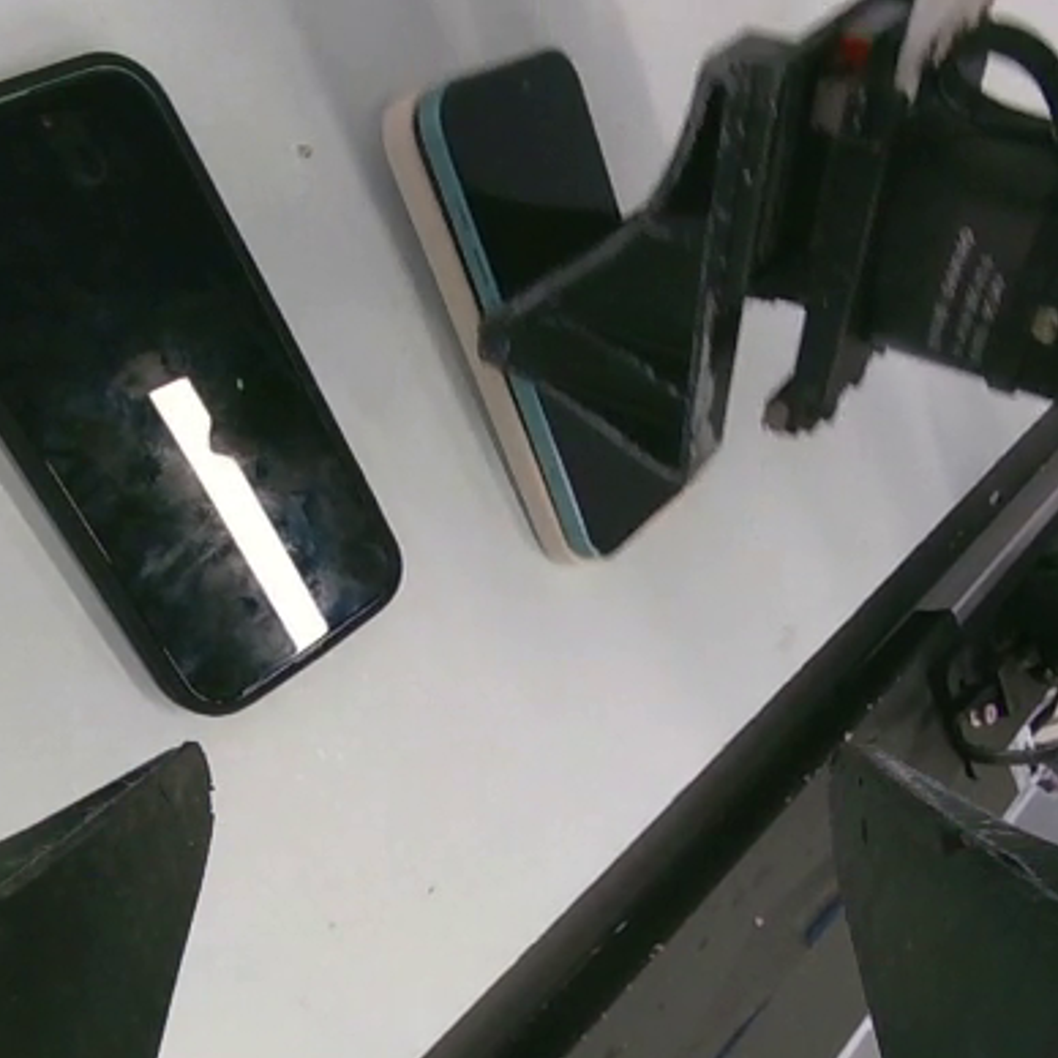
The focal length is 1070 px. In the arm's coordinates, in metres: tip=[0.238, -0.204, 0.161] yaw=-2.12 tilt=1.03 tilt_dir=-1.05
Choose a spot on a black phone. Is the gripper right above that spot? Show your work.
Black phone: at (42, 208)
Spot straight below the gripper: (148, 705)
Gap right in the picture ≈ -0.027 m
Gap up in the picture ≈ 0.115 m
Picture right, in the arm's axes = (cos(yaw), sin(yaw)) = (cos(-2.12), sin(-2.12)) = (-0.522, -0.853)
Picture up, in the arm's axes = (-sin(yaw), cos(yaw)) = (0.853, -0.522)
Move = gap right × picture right + gap up × picture up = -0.027 × (-0.522, -0.853) + 0.115 × (0.853, -0.522) = (0.112, -0.037) m
New position = tip + move = (0.238, -0.204) + (0.112, -0.037) = (0.350, -0.241) m
Length of the move = √(0.112² + (-0.037)²) = 0.118 m
Lined up (within 0.02 m)? 0.118 ≥ 0.02, so no
